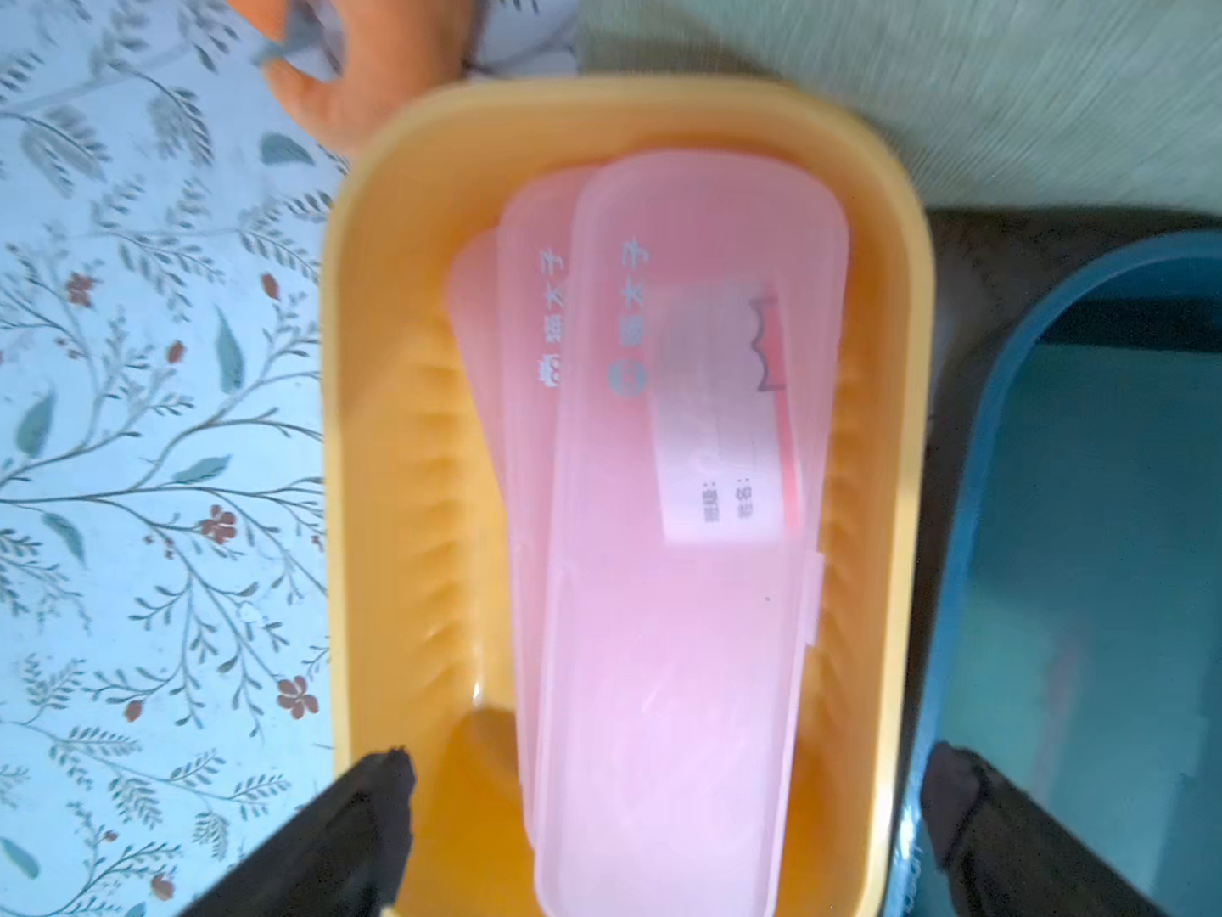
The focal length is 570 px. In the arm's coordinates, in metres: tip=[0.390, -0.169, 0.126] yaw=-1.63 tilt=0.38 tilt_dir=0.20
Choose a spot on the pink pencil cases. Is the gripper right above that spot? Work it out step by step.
Pink pencil cases: pixel (666, 573)
Going straight down, the gripper lands at: (708, 632)
Offset right in the image ~ -0.011 m
Offset up in the image ~ 0.016 m
Image right, in the arm's axes = (cos(yaw), sin(yaw)) = (cos(-1.63), sin(-1.63)) = (-0.059, -0.998)
Image up, in the arm's axes = (-sin(yaw), cos(yaw)) = (0.998, -0.059)
Move = offset right * image right + offset up * image up = -0.011 * (-0.059, -0.998) + 0.016 * (0.998, -0.059) = (0.017, 0.010) m
New position = tip + move = (0.390, -0.169) + (0.017, 0.010) = (0.407, -0.159) m
Distance to move = sqrt(0.017**2 + 0.010**2) = 0.01972 m
Lined up (within 0.02 m)? 0.01972 < 0.02, so yes
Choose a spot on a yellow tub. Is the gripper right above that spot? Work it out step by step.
Yellow tub: pixel (369, 450)
Going straight down, the gripper lands at: (708, 632)
Offset right in the image ~ -0.107 m
Offset up in the image ~ 0.046 m
Image right, in the arm's axes = (cos(yaw), sin(yaw)) = (cos(-1.63), sin(-1.63)) = (-0.059, -0.998)
Image up, in the arm's axes = (-sin(yaw), cos(yaw)) = (0.998, -0.059)
Move = offset right * image right + offset up * image up = -0.107 * (-0.059, -0.998) + 0.046 * (0.998, -0.059) = (0.052, 0.104) m
New position = tip + move = (0.390, -0.169) + (0.052, 0.104) = (0.442, -0.065) m
Distance to move = sqrt(0.052**2 + 0.104**2) = 0.116 m
Lined up (within 0.02 m)? 0.116 >= 0.02, so no
